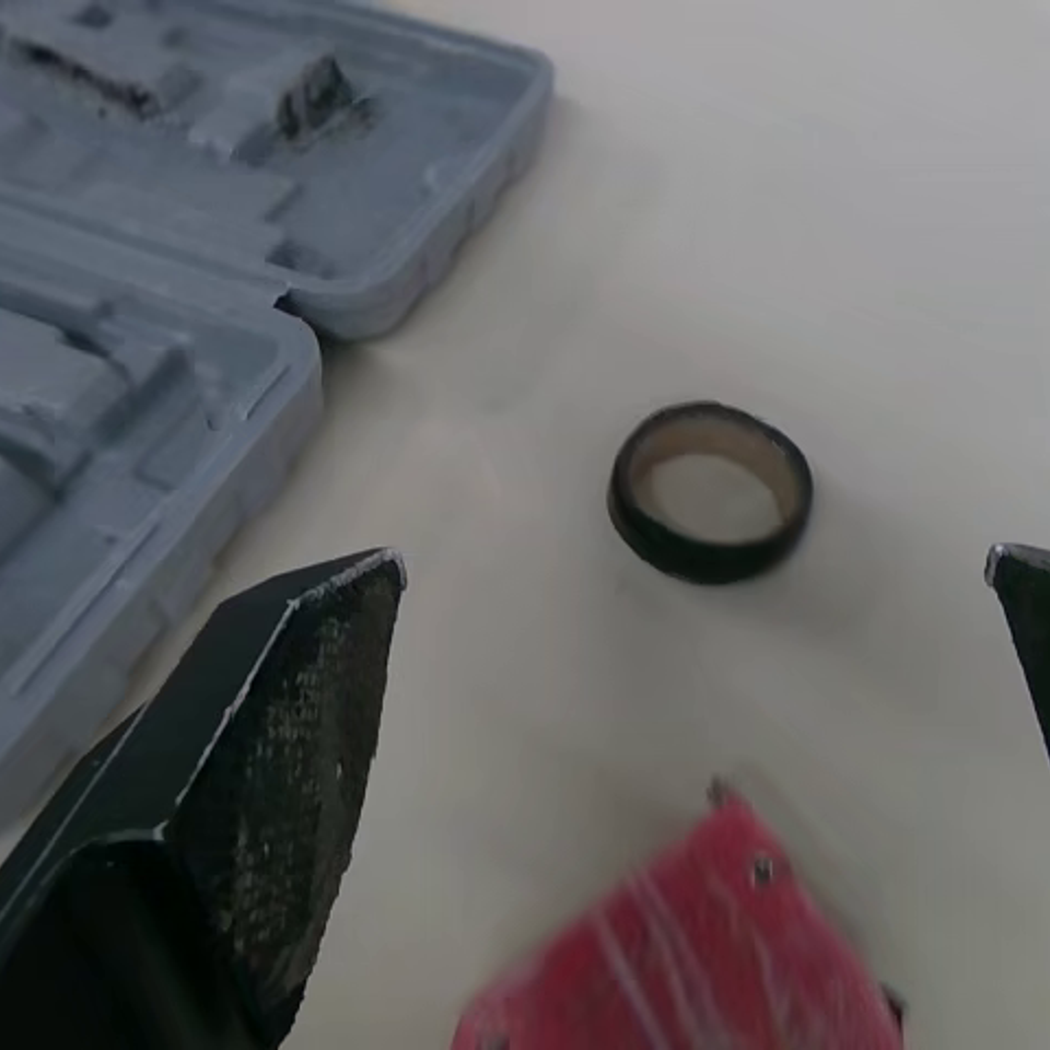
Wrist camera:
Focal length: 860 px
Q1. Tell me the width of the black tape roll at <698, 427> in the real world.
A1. 4.2 centimeters

